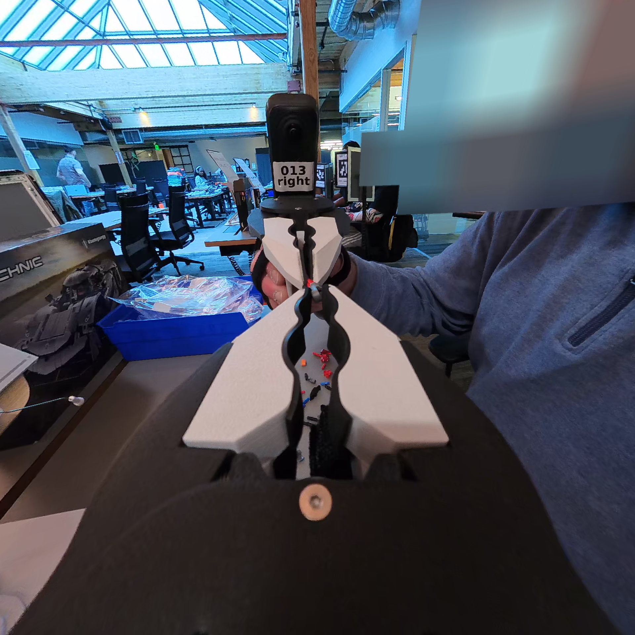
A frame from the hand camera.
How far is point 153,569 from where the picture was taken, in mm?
41
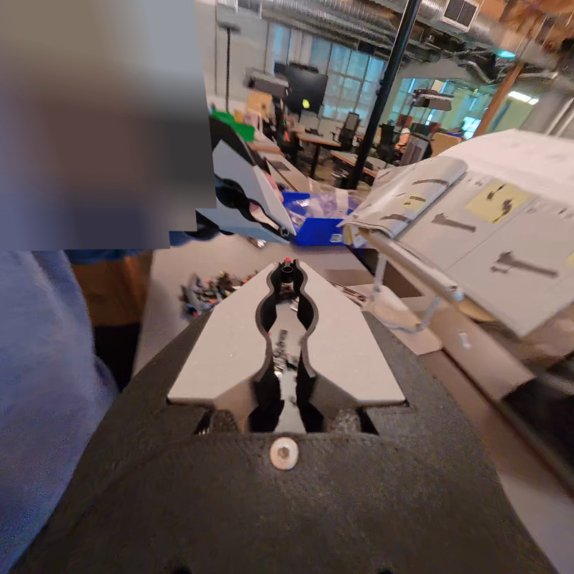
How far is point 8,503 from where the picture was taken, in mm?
194
